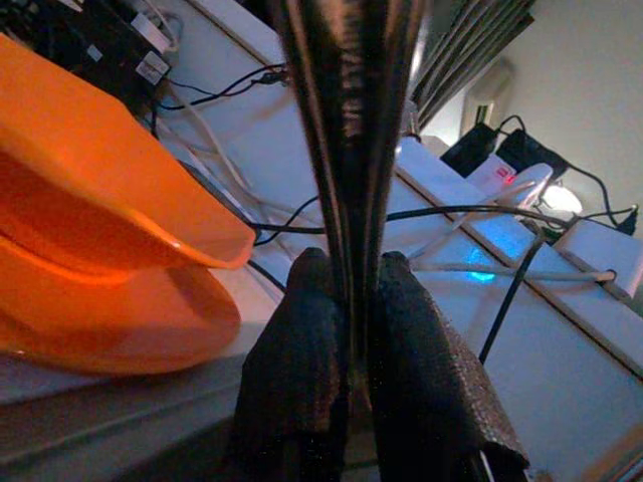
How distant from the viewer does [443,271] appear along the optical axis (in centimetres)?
43.1

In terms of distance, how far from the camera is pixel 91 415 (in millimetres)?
145

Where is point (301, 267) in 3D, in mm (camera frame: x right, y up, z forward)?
(-4, -6, 82)

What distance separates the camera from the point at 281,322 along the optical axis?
68 millimetres

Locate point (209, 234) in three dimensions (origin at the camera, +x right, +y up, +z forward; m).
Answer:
(-0.074, 0.001, 0.268)

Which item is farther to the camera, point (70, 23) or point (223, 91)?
point (223, 91)

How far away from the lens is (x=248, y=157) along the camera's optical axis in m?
0.518

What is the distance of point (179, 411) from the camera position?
184 mm

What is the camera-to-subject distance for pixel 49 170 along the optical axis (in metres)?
0.128

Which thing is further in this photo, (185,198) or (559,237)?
(559,237)

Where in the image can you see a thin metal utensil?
(347, 89)

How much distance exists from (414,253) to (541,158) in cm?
19.4

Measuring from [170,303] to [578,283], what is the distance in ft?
1.180

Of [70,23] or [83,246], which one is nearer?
[83,246]

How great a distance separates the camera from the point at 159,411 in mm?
173

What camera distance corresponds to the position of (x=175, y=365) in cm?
18.9

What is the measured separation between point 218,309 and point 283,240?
22.8 cm
